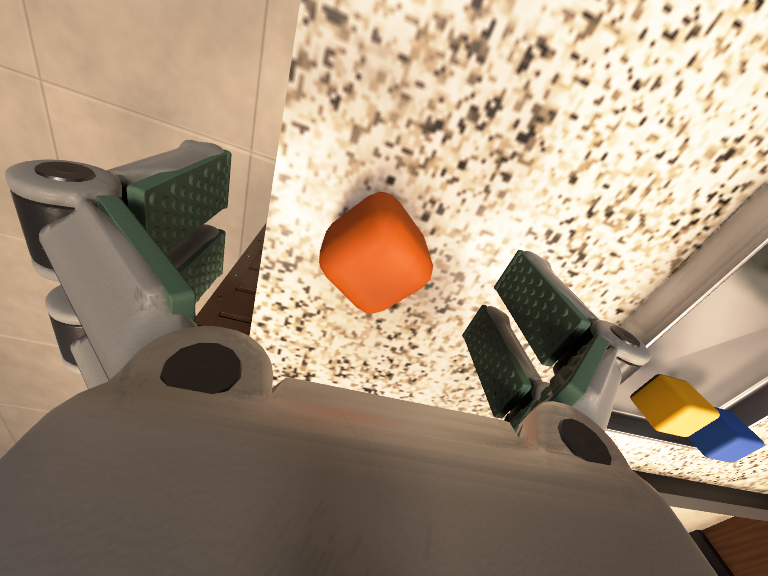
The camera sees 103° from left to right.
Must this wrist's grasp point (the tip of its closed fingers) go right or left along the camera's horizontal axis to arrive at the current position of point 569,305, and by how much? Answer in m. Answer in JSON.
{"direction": "right", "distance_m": 0.064}

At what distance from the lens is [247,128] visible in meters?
0.992

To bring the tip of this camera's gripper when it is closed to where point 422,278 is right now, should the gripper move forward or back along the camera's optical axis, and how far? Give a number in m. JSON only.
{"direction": "forward", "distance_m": 0.045}

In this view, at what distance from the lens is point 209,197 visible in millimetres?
96

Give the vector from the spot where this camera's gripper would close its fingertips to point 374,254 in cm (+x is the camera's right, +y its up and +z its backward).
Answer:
(0.1, 0.6, -3.3)

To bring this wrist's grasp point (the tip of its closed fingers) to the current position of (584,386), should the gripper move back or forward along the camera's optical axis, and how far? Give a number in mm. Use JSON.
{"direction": "back", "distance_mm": 66}

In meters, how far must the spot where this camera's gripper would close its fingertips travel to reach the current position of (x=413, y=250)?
0.045

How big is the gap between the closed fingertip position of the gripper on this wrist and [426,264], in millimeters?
53

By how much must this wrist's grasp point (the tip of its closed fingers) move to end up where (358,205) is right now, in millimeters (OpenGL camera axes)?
(-9, 38, -56)

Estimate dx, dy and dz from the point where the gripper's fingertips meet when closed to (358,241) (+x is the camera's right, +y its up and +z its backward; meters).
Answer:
(-0.007, 0.013, -0.032)

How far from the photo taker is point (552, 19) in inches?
6.04

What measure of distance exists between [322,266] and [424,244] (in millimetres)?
61

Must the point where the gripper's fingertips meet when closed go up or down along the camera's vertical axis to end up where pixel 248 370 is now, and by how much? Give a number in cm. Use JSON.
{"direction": "down", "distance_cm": 2.2}

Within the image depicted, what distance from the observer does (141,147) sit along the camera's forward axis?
101.5 centimetres

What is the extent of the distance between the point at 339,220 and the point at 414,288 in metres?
0.062

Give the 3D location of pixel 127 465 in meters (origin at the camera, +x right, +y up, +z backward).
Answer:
(-0.021, -0.015, -0.026)

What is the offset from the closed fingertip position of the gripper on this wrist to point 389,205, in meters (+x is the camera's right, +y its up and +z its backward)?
(0.009, 0.034, -0.040)

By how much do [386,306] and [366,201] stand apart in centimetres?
6.3

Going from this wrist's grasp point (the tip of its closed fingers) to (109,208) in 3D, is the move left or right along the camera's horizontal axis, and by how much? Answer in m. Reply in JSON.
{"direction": "left", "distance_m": 0.044}

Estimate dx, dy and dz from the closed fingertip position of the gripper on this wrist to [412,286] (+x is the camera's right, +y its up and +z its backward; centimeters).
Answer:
(2.2, -1.1, -4.7)
